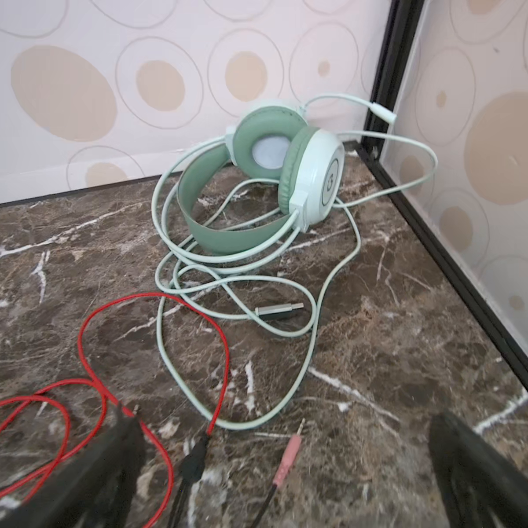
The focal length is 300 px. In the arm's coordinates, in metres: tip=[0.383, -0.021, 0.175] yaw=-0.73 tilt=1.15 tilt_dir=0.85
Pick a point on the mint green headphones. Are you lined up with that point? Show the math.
Mint green headphones: pixel (308, 171)
Going straight down, the gripper lands at: (288, 479)
Gap right in the picture: about 0.022 m
Gap up in the picture: about 0.233 m
Picture right, in the arm's axes = (cos(yaw), sin(yaw)) = (cos(-0.73), sin(-0.73)) = (0.745, -0.667)
Picture up, in the arm's axes = (-sin(yaw), cos(yaw)) = (0.667, 0.745)
Move = gap right * picture right + gap up * picture up = 0.022 * (0.745, -0.667) + 0.233 * (0.667, 0.745) = (0.172, 0.159) m
New position = tip + move = (0.383, -0.021) + (0.172, 0.159) = (0.555, 0.138) m
Distance to move = sqrt(0.172^2 + 0.159^2) = 0.234 m
Lined up (within 0.02 m)? 0.234 >= 0.02, so no
